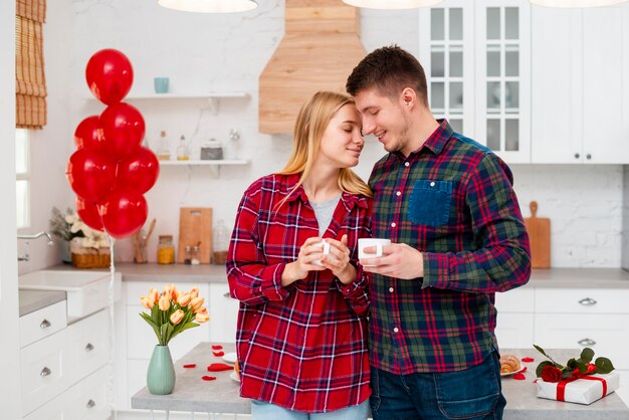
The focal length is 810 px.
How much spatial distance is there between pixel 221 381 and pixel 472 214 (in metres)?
0.96

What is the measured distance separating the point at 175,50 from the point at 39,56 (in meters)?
0.81

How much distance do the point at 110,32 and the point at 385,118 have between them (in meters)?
3.26

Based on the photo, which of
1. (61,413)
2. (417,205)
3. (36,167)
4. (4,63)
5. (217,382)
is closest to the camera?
(417,205)

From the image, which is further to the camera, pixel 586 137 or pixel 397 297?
pixel 586 137

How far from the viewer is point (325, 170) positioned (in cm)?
230

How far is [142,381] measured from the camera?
4.47 meters

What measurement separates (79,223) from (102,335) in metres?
0.69

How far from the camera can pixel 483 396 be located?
2.08m

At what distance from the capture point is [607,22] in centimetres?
424

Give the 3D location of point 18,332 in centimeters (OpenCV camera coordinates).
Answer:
(-128, 53, 349)

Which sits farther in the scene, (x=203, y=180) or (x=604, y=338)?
(x=203, y=180)

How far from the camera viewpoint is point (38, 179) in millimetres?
4695

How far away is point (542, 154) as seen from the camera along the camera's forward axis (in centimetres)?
433

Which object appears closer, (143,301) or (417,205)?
(417,205)

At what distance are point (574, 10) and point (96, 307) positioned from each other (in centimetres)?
292

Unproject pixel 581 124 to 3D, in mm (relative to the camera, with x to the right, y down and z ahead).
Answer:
(1413, -455, 4293)

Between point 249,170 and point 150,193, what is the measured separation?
0.64m

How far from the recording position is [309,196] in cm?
231

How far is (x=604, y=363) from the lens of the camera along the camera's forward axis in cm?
243

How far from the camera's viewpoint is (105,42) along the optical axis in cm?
501

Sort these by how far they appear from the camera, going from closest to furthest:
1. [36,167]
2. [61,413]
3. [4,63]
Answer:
[4,63] < [61,413] < [36,167]

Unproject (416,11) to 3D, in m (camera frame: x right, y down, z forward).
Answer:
(0.60, -1.16, 4.74)
